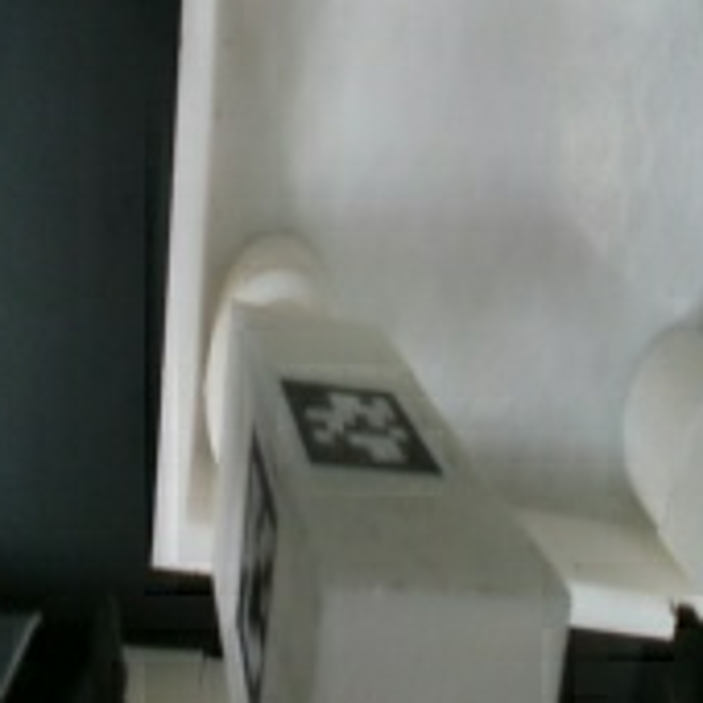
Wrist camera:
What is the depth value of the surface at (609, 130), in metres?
0.170 m

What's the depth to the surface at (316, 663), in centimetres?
6.8 cm

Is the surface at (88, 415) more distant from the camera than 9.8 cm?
Yes

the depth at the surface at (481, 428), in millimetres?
179 mm

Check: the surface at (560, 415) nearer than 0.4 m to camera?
Yes

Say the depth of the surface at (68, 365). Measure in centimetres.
16.3 cm

